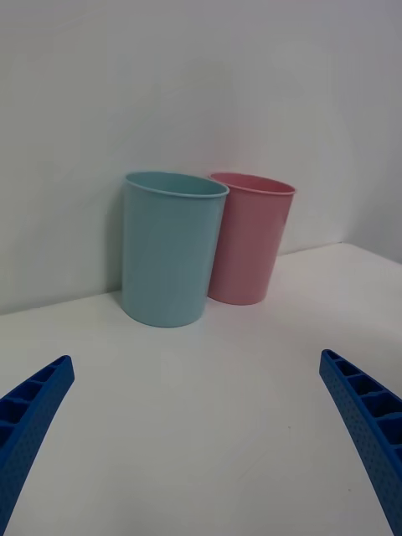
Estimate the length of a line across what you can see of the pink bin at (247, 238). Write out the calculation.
True span ≈ 26.7 cm
Edge pixels: (251, 304), (253, 176)
Span in pixels = sqrt((253 - 251)^2 + (304 - 176)^2) = 128 px
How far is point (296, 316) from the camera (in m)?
0.636
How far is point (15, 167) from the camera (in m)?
0.451
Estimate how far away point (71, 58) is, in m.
0.437
